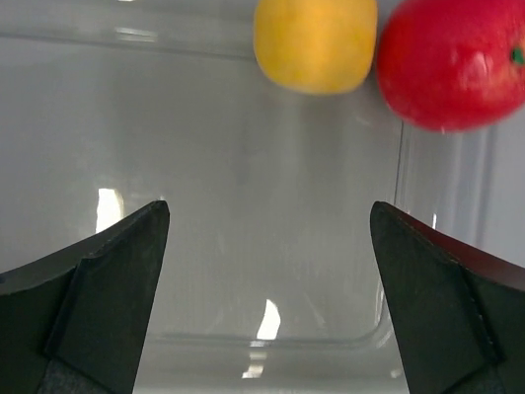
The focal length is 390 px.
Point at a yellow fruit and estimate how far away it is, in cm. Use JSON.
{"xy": [315, 18], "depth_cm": 17.9}
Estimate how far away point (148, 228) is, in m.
0.126
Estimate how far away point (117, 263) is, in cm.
10.1
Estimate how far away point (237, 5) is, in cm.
23.0
